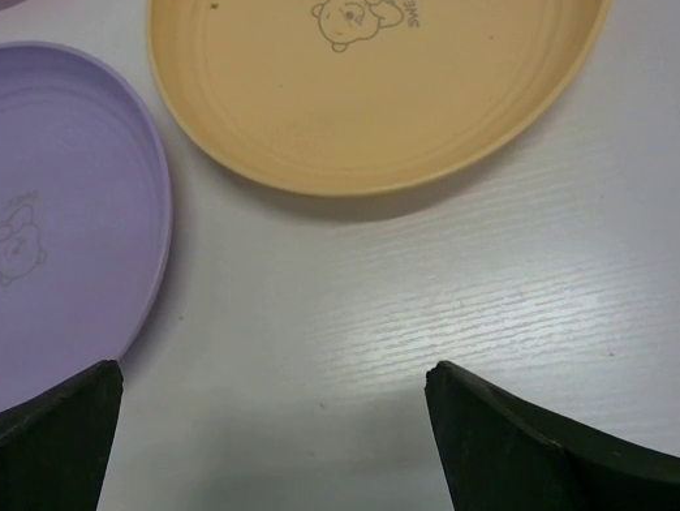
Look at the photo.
On a centred gripper, which side is a bumper pad against the purple plate located at (13, 184) least needed, right or left? Return JSON.
Answer:
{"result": "right"}
Gust hitting the purple plate located at (13, 184) on its outward-facing side: would it move left or right in the photo? Return JSON.
Answer:
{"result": "right"}
